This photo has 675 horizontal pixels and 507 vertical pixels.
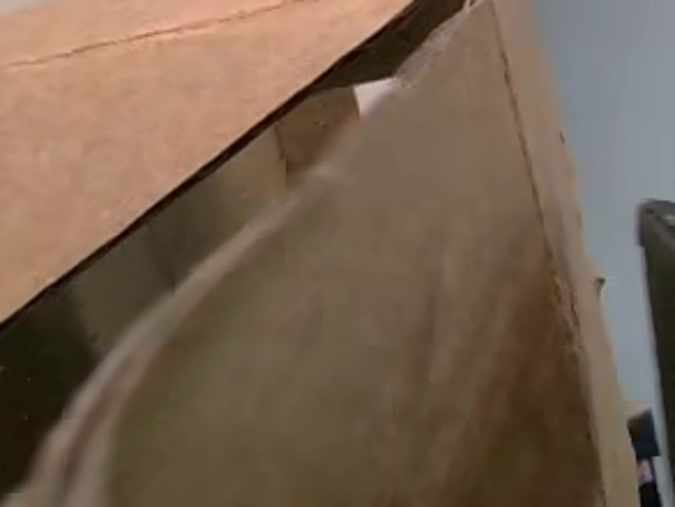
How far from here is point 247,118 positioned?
5.8 centimetres

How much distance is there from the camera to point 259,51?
0.197ft

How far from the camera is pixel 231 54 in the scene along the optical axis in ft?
0.199

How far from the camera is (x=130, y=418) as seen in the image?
0.168 feet

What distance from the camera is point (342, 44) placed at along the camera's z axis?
2.28 inches

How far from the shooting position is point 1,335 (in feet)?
0.190
